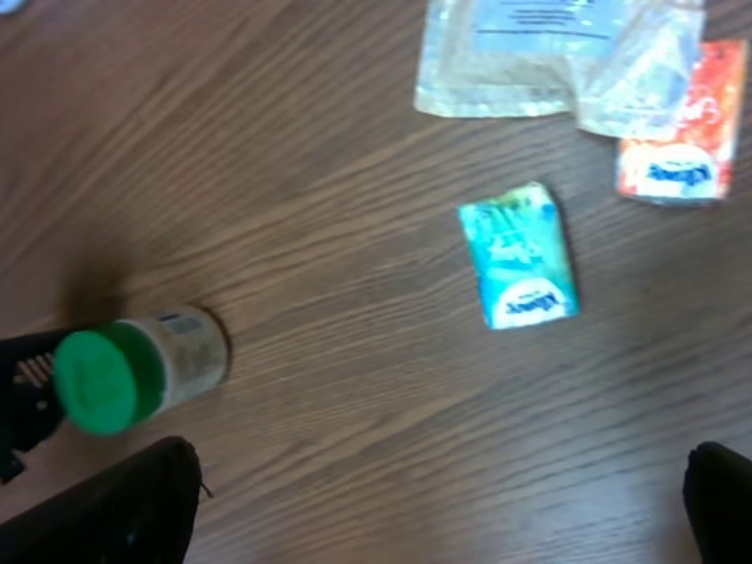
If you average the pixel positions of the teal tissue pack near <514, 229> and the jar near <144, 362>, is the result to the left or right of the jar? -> Right
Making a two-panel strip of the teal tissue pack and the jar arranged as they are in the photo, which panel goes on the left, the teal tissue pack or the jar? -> The jar
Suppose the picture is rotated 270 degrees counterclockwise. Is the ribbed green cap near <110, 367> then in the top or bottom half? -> Top
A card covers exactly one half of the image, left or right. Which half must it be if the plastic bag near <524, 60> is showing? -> Left
